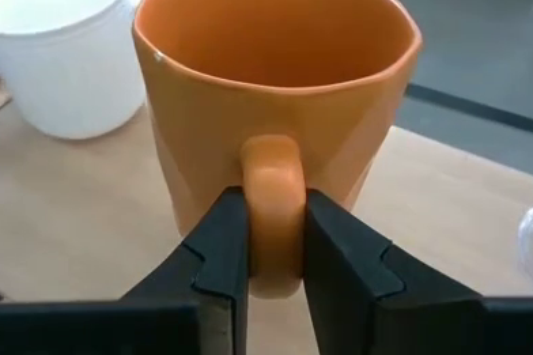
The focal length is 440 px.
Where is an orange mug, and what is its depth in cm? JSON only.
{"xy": [271, 93], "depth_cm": 10.2}
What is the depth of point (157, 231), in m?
0.234
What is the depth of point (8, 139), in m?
0.276
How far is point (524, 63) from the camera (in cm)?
169.4
